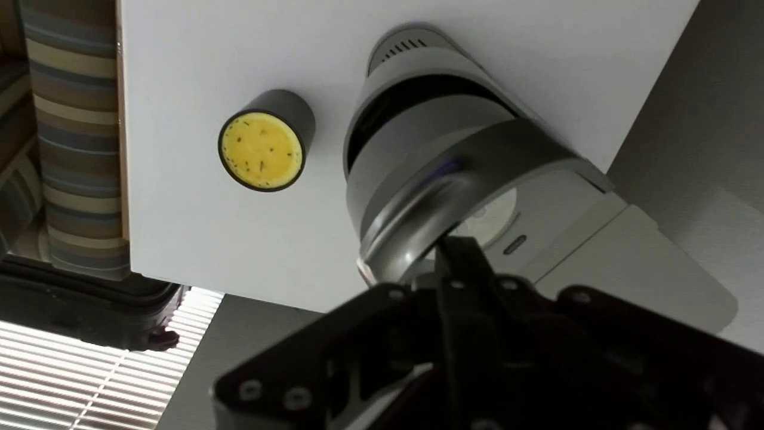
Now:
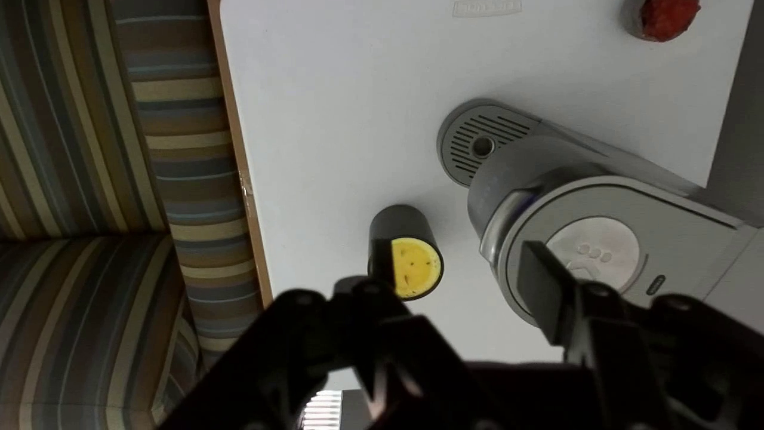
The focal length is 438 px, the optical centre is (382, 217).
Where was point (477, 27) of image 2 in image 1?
out of view
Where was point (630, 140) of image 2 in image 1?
[548, 98]
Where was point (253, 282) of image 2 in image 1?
[115, 139]
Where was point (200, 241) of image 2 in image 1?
[59, 70]
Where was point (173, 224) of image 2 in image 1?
[31, 40]
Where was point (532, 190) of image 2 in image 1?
moved
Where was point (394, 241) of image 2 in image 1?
[255, 115]
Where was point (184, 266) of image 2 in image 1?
[37, 96]
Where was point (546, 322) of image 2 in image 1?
on the gripper
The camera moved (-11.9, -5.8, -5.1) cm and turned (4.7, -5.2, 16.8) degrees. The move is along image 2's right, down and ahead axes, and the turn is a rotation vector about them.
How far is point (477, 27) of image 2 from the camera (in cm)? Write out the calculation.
Same point in image 1: out of view, so can't triangulate
Estimated depth ≈ 50.5 cm
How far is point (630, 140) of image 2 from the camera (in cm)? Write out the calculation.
Same point in image 1: (548, 98)
Lens distortion: small
With the camera's turn undone = (548, 98) rotated by (-4.7, 5.2, -16.8) degrees = (553, 83)
Shift in x = 553 − 630 = -77 px
Pixels from centre = 553 − 382 = 171 px
Depth = (focal length × move right − pixels from centre × move ahead) ÷ shift = (438 × (-11.9) − 171 × (-5.1)) ÷ (-77) = (-5212.2 − (-872.1)) ÷ (-77) = -4340.1 ÷ (-77) = 56.4 cm
